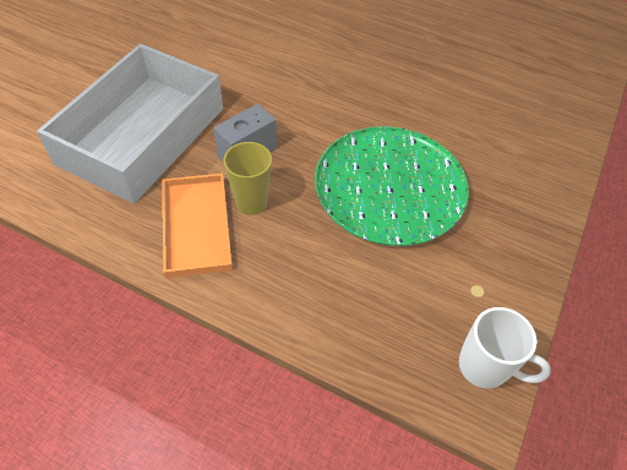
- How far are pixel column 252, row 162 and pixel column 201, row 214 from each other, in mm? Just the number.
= 118
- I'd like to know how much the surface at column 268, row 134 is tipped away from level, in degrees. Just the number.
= 90
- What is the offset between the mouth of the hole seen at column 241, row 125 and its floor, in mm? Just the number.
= 8
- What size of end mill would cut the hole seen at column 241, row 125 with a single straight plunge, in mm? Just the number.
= 25
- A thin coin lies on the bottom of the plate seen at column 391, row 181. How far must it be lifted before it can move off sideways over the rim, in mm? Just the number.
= 19
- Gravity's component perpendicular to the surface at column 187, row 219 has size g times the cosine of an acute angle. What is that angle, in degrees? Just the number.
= 0
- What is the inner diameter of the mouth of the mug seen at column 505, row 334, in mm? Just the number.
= 68
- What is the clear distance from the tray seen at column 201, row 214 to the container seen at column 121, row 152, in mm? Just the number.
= 19
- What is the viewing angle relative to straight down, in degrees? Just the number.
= 35
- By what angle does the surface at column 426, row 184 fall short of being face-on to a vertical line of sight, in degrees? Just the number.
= 0
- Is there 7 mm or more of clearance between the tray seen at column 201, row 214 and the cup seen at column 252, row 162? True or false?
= True
